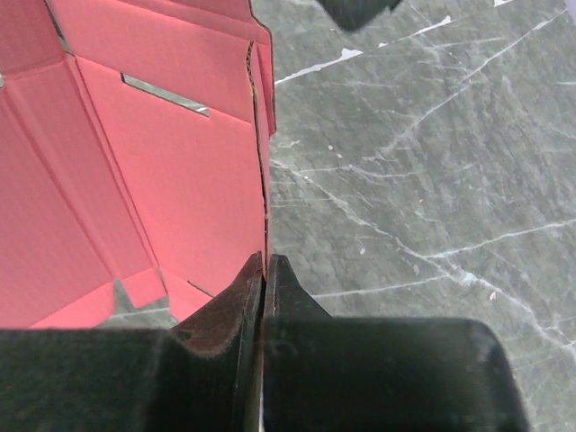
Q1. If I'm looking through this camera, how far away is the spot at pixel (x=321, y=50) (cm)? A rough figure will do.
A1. 35 centimeters.

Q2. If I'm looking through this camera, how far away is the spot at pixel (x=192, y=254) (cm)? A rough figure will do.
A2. 20 centimeters.

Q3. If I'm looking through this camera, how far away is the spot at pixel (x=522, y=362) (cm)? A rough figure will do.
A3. 37 centimeters.

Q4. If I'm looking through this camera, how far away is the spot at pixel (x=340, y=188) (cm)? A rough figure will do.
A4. 34 centimeters.

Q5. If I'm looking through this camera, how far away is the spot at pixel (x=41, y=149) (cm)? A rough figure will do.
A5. 16 centimeters.

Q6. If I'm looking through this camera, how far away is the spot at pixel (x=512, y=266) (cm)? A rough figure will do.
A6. 38 centimeters.

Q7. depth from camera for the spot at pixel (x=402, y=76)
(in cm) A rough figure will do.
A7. 37 centimeters.

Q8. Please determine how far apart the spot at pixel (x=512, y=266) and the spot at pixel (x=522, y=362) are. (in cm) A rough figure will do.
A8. 9 centimeters.

